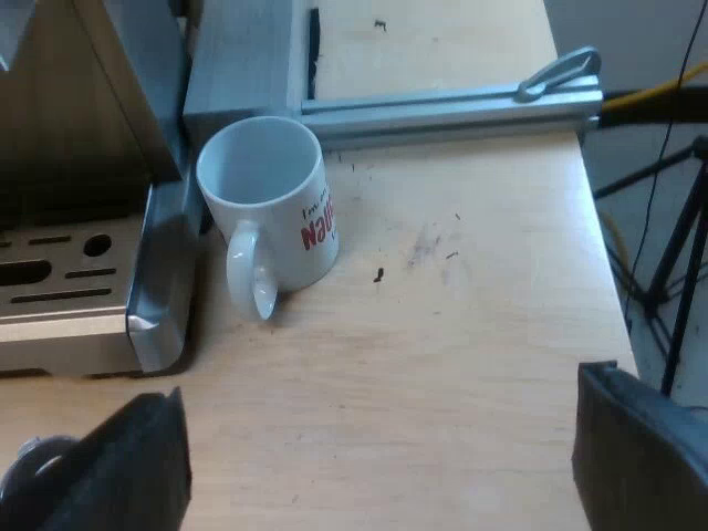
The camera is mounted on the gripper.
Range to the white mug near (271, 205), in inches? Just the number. 16.3
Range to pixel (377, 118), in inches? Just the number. 21.8
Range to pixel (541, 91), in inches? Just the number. 21.6
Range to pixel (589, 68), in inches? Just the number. 21.8
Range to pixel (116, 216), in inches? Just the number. 18.6
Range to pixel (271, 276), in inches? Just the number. 18.1
